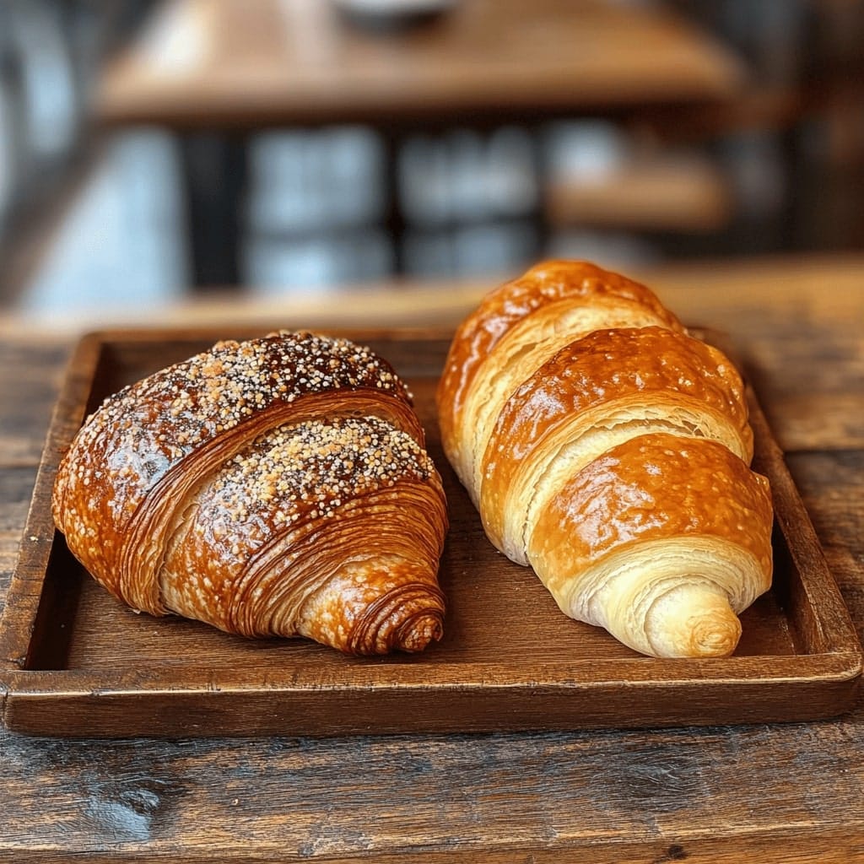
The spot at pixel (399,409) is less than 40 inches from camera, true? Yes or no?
Yes
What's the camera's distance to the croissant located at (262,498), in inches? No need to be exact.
Around 21 inches
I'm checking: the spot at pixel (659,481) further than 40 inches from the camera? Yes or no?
No
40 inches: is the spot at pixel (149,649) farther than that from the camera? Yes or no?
No
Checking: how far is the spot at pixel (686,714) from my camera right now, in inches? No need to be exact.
Around 20 inches
